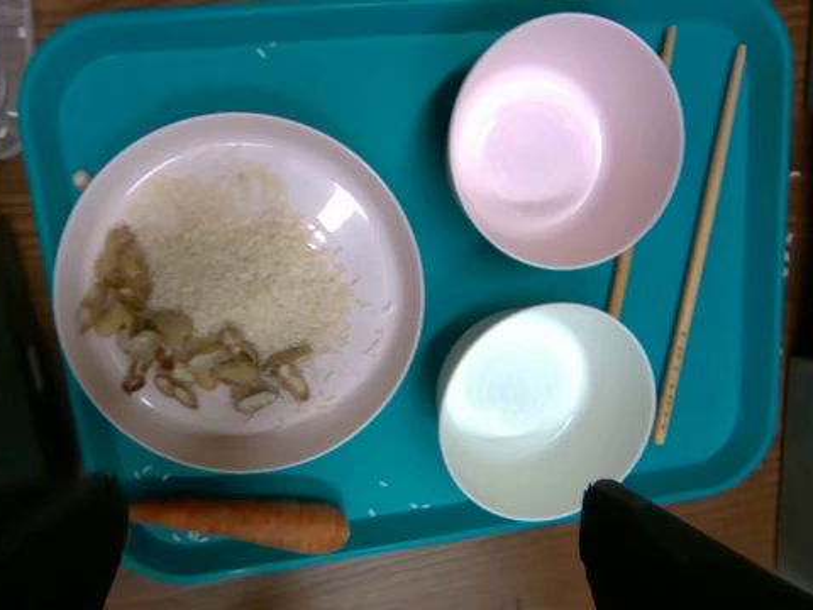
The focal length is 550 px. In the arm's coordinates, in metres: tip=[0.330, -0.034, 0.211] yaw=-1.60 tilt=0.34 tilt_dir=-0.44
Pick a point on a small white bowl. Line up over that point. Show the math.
Small white bowl: at (547, 382)
Where the gripper would land: (301, 313)
Error right in the image ~ 0.147 m
Error up in the image ~ -0.046 m
Image right, in the arm's axes = (cos(yaw), sin(yaw)) = (cos(-1.60), sin(-1.60)) = (-0.029, -1.000)
Image up, in the arm's axes = (-sin(yaw), cos(yaw)) = (1.000, -0.029)
Move = error right * image right + error up * image up = 0.147 * (-0.029, -1.000) + (-0.046) * (1.000, -0.029) = (-0.050, -0.146) m
Target = tip + move = (0.330, -0.034) + (-0.050, -0.146) = (0.280, -0.180) m
Distance to move = sqrt((-0.050)**2 + (-0.146)**2) = 0.154 m
Lined up to begin with (within 0.02 m)? 0.154 >= 0.02, so no
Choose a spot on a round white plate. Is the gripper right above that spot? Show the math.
Round white plate: at (221, 441)
Where the gripper would land: (301, 313)
Error right in the image ~ -0.046 m
Error up in the image ~ -0.072 m
Image right, in the arm's axes = (cos(yaw), sin(yaw)) = (cos(-1.60), sin(-1.60)) = (-0.029, -1.000)
Image up, in the arm's axes = (-sin(yaw), cos(yaw)) = (1.000, -0.029)
Move = error right * image right + error up * image up = -0.046 * (-0.029, -1.000) + (-0.072) * (1.000, -0.029) = (-0.071, 0.048) m
Target = tip + move = (0.330, -0.034) + (-0.071, 0.048) = (0.259, 0.014) m
Distance to move = sqrt((-0.071)**2 + 0.048**2) = 0.086 m
Lined up (within 0.02 m)? 0.086 >= 0.02, so no
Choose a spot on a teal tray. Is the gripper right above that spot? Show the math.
Teal tray: at (359, 73)
Where the gripper would land: (301, 313)
Error right in the image ~ 0.031 m
Error up in the image ~ 0.127 m
Image right, in the arm's axes = (cos(yaw), sin(yaw)) = (cos(-1.60), sin(-1.60)) = (-0.029, -1.000)
Image up, in the arm's axes = (-sin(yaw), cos(yaw)) = (1.000, -0.029)
Move = error right * image right + error up * image up = 0.031 * (-0.029, -1.000) + 0.127 * (1.000, -0.029) = (0.126, -0.035) m
Target = tip + move = (0.330, -0.034) + (0.126, -0.035) = (0.456, -0.069) m
Distance to move = sqrt(0.126**2 + (-0.035)**2) = 0.131 m
Lined up (within 0.02 m)? 0.131 >= 0.02, so no
